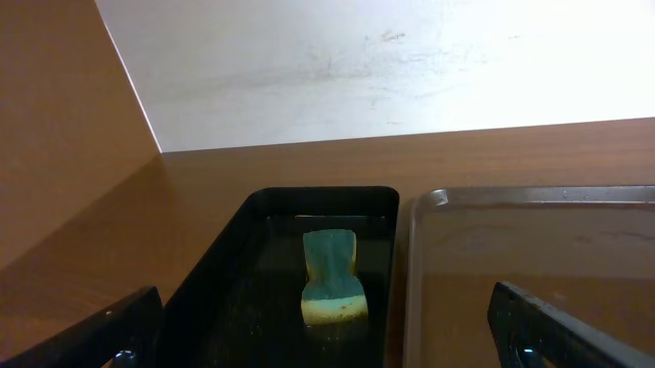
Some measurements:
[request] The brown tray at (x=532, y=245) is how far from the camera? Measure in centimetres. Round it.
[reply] I'd say 33 cm.
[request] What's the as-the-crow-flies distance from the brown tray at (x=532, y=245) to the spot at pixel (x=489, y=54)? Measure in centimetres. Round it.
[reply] Straight line: 33 cm.
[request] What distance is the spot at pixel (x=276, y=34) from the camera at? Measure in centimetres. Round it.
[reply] Looks like 57 cm.
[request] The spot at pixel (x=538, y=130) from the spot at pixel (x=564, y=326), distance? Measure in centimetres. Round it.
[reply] I'd say 57 cm.
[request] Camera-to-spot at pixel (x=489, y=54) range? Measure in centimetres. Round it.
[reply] I'd estimate 52 cm.
